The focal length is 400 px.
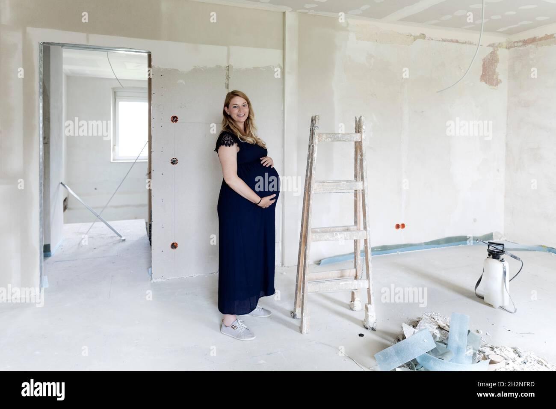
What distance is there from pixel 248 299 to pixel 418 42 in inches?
130

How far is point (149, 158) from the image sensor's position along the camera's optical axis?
4309mm

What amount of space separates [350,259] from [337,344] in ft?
5.93

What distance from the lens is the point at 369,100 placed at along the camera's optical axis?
13.1 ft

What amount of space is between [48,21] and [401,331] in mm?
3267

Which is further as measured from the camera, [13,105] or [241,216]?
[13,105]

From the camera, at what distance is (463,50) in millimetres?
4367

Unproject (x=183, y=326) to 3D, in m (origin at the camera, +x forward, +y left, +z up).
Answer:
(2.51, 0.60, -0.77)

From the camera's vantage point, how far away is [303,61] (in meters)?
3.69

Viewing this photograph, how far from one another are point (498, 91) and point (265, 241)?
3.68 m

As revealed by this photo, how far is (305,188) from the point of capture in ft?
8.32

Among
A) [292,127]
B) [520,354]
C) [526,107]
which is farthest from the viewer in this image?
[526,107]

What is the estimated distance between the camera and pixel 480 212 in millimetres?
4688

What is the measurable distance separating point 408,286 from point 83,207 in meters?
6.29

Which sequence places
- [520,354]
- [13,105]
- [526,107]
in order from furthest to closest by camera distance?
[526,107] → [13,105] → [520,354]

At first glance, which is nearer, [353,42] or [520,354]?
[520,354]

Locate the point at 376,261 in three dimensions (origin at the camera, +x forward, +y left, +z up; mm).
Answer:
(3957, -984, -570)

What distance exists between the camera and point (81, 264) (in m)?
3.77

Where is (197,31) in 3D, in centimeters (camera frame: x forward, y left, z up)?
(329, 67, 144)

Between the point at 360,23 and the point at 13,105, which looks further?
the point at 360,23

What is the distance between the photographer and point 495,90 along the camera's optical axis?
457cm

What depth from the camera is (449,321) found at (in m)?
2.47

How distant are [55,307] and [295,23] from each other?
3.03 meters
